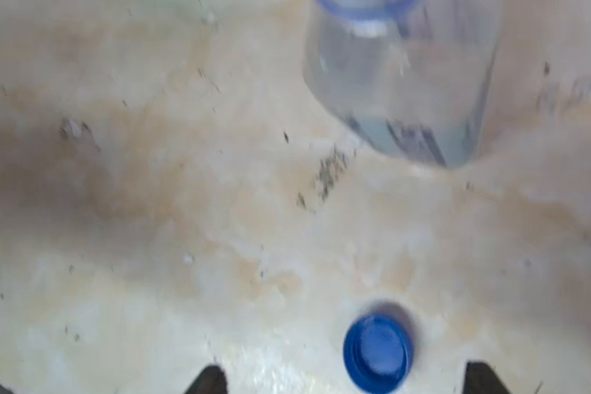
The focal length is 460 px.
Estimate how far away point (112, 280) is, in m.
0.282
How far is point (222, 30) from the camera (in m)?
0.298
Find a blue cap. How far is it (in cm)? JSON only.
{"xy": [375, 346], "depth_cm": 22.8}
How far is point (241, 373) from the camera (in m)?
0.247
